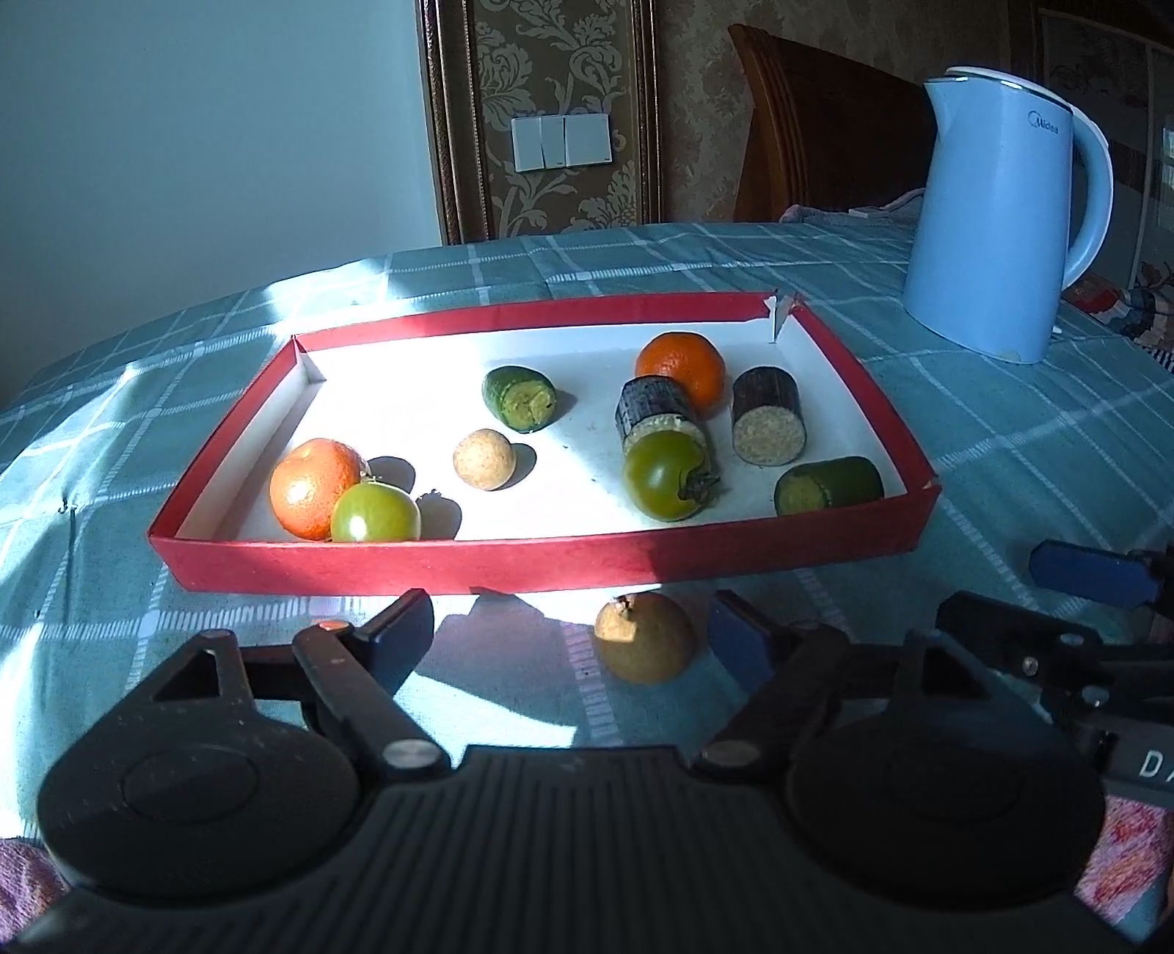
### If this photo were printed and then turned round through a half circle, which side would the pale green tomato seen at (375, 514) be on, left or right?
Right.

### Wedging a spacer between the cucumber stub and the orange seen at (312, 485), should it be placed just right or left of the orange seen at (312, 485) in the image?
Right.

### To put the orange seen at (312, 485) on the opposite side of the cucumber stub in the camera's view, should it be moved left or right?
Right.

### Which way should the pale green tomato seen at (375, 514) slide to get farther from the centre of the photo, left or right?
Left.

